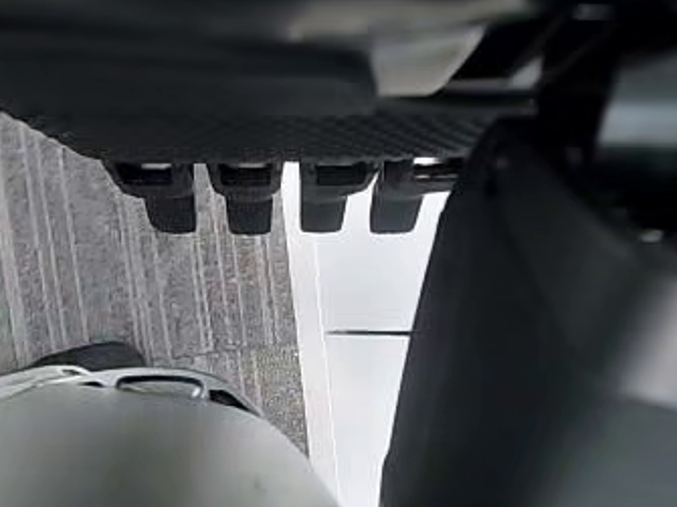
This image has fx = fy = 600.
How far is the point at 114,118 from me, looking through this camera? (Unit: cm) 6.8 cm.
How far away from the viewer does the point at 362,320 sit? (Unit: cm) 45.8 cm.
I'd like the distance from the camera to the point at 166,320. (Unit: cm) 60.2 cm.
What is the distance between the camera and the point at 253,207? (Unit: cm) 13.3 cm.
Looking at this photo, would you say the point at 223,146 is nearer to the camera than the point at 619,67? No.
